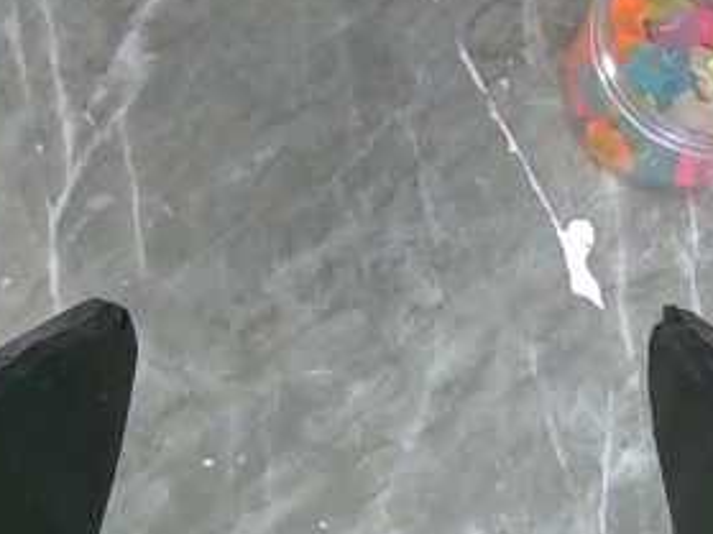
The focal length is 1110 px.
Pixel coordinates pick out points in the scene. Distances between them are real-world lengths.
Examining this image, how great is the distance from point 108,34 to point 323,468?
175 mm

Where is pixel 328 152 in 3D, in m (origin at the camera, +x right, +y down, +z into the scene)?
(-0.010, -0.043, 0.406)

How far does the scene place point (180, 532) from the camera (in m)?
0.382

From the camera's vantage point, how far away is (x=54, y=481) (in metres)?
0.123

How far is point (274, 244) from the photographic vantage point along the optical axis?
15.72 inches

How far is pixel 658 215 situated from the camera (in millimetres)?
410

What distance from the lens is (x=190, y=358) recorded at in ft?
1.282

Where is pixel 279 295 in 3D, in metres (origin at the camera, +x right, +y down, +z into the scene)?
(-0.027, 0.009, 0.396)

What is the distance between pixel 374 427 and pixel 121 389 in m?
0.248

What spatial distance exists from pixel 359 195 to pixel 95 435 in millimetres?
272

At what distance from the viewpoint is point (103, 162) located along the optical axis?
40.0 cm

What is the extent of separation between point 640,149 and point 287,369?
149 mm

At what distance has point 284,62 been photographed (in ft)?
1.345

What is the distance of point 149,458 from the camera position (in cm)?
38.5

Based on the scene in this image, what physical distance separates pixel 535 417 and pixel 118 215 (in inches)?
6.47

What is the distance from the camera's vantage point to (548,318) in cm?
40.1

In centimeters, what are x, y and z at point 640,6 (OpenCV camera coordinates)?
(10.6, -9.7, 40.0)
